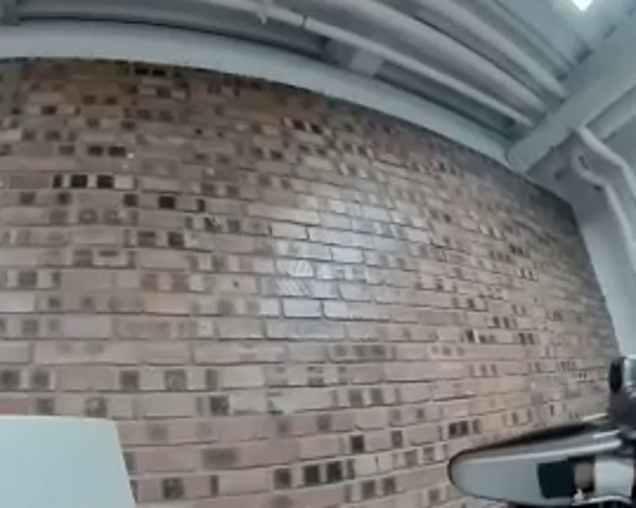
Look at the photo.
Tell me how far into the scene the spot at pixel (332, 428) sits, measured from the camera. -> 0.85 meters.
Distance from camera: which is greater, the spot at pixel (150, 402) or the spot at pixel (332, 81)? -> The spot at pixel (332, 81).
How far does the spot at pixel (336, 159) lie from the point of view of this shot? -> 1.37 meters.
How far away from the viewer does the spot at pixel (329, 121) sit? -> 1.49 meters.
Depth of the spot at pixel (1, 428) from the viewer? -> 0.19 meters.
